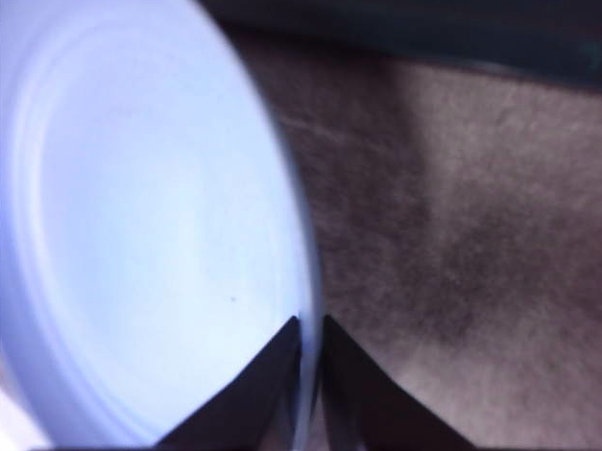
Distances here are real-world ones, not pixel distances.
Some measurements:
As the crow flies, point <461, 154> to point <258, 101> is 6 centimetres.
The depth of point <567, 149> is 10 centimetres.
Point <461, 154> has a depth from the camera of 11 centimetres.
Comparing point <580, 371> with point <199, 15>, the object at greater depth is point <199, 15>.
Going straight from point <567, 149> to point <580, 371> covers 5 centimetres.
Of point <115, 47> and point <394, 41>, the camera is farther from point <115, 47>.
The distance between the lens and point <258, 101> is 14 centimetres.
